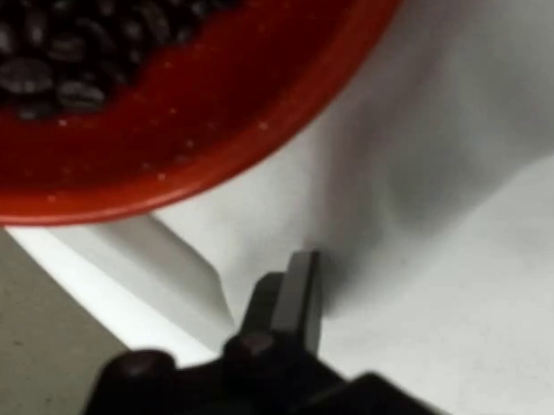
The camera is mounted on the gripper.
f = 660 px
Can you tell if the spot at pixel (195, 401) is more than 5 centimeters away from the camera?
A. No
B. Yes
Answer: B
In this picture, how far from the camera is the towel near (444, 324)?
A. 9 centimeters
B. 18 centimeters
Answer: B
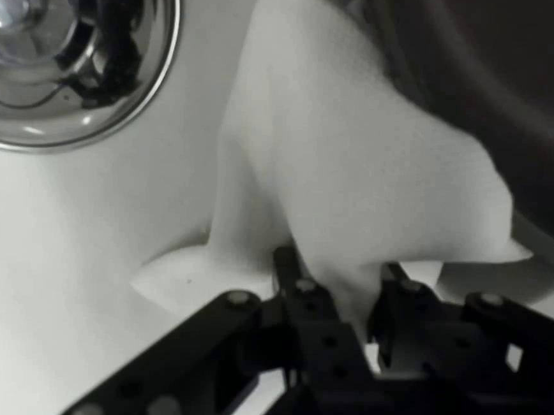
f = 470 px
Can you tell if the spot at pixel (164, 171) is more than 30 centimeters away from the camera?
A. Yes
B. No
Answer: B
In this picture, how far from the camera is the spot at pixel (6, 197)?
A. 8 centimeters
B. 16 centimeters
C. 60 centimeters
D. 31 centimeters
Answer: B
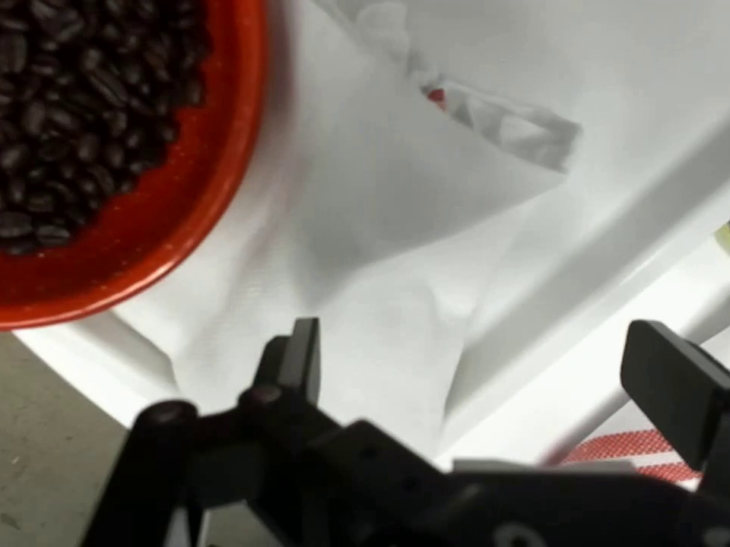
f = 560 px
Can you tell if the white towel near (393, 181) is more than 20 centimeters away from the camera?
A. Yes
B. No
Answer: B
In this picture, how far from the camera is the tray near (583, 273)?
A. 37 centimeters
B. 21 centimeters
C. 110 centimeters
D. 64 centimeters
Answer: B
